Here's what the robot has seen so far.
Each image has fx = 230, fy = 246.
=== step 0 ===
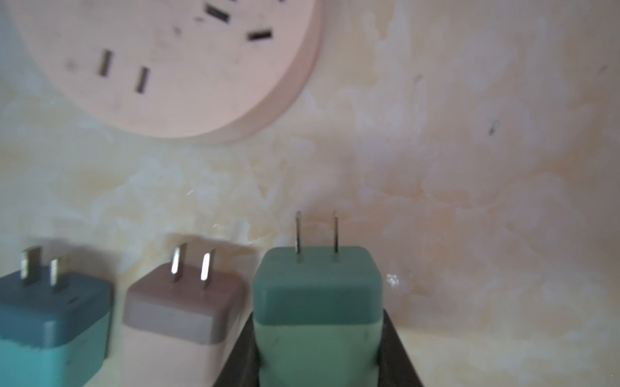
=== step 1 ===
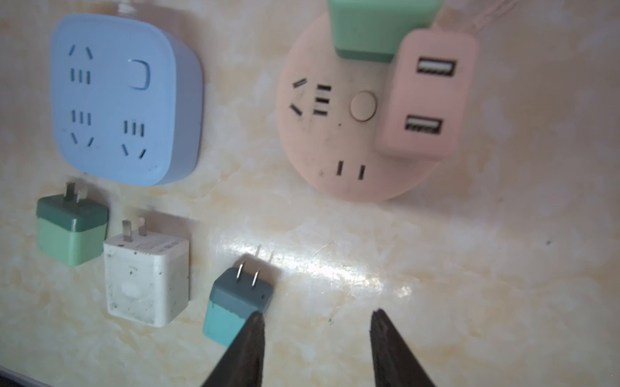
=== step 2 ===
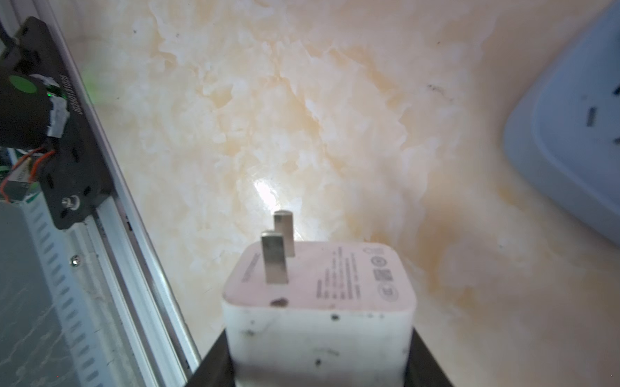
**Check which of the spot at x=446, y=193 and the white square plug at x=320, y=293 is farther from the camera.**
the spot at x=446, y=193

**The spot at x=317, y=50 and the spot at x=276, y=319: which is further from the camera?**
the spot at x=317, y=50

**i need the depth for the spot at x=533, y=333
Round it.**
about 12 centimetres

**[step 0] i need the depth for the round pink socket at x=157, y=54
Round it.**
about 8 centimetres

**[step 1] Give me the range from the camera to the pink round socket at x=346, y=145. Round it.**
about 13 centimetres

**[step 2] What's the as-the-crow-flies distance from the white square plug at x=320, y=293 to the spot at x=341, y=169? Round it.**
about 10 centimetres

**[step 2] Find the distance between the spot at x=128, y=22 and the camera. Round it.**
about 21 centimetres

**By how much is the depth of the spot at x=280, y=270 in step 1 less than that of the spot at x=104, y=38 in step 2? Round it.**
4 centimetres

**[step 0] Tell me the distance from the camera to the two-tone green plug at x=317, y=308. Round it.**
about 7 centimetres

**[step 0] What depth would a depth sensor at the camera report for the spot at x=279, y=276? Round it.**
about 7 centimetres

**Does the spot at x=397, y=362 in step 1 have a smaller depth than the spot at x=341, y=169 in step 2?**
yep

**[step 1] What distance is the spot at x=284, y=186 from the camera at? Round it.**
about 17 centimetres

